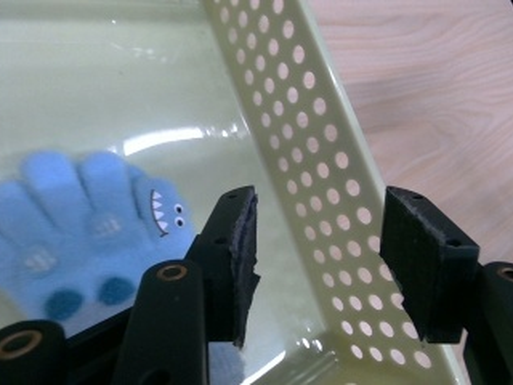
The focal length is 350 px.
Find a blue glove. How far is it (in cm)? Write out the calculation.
Location: (85, 222)
Opposite edges: (18, 305), (130, 167)
Size in pixels = sqrt((130 - 18)^2 + (305 - 167)^2) = 178 px
Real size: about 7.6 cm
Distance from the camera = focal length * real size / size in pixels = 350 * 7.6 / 178 = 14.9 cm
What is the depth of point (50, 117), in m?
0.178
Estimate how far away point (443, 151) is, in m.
0.339
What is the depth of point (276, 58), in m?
0.197
